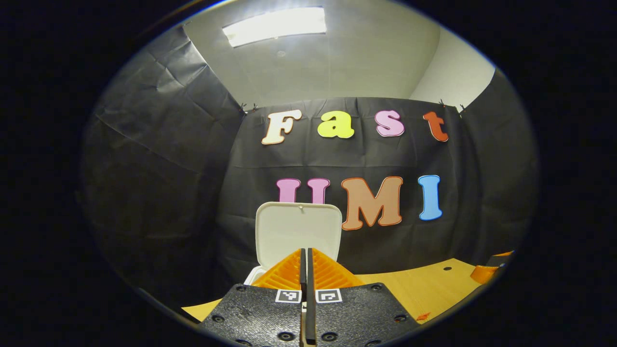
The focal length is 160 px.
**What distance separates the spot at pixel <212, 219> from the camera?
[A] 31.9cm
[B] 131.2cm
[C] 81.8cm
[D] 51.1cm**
C

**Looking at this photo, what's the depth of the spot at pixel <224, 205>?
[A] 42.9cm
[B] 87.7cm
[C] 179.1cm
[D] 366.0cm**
B

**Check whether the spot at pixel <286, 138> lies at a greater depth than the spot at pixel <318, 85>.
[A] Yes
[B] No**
B

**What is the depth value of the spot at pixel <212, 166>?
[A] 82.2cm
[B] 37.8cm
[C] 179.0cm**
A

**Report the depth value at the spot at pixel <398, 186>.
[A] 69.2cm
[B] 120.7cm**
A

